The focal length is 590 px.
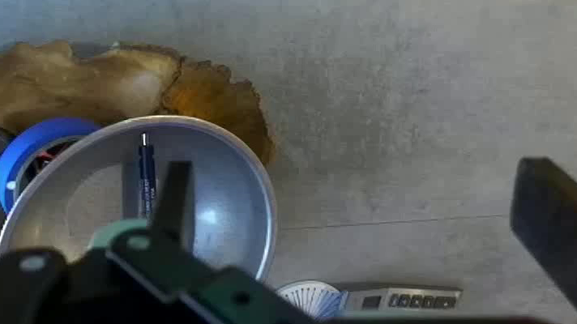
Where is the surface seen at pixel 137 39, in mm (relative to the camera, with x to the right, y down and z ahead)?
(-118, -96, 450)

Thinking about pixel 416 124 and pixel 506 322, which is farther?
pixel 416 124

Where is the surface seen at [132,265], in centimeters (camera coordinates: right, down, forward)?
(-2.9, 1.9, 10.9)

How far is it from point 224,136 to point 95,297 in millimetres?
286

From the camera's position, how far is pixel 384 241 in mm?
590

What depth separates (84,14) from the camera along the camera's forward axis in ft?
1.418

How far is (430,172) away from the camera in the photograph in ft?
1.888

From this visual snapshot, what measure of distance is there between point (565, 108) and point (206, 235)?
0.367 metres

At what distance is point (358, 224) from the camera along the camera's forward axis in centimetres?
57.4

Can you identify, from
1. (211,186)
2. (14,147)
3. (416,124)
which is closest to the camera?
(14,147)

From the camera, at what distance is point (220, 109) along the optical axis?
45.1 cm

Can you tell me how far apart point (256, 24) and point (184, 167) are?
1.122 feet

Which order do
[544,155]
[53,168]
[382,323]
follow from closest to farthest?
[382,323]
[53,168]
[544,155]

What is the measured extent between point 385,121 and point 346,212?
94 millimetres

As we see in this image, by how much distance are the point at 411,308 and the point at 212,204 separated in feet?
0.844

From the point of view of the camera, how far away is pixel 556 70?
572 mm

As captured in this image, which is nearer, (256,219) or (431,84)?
(256,219)

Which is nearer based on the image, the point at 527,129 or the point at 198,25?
the point at 198,25

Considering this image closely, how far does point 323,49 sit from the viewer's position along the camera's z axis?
498 millimetres

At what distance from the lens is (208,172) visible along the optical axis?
44.4cm

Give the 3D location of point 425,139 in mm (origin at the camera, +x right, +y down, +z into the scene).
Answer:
(126, -21, 561)

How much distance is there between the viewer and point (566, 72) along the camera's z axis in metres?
0.576

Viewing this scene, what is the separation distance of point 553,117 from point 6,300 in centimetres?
58.3
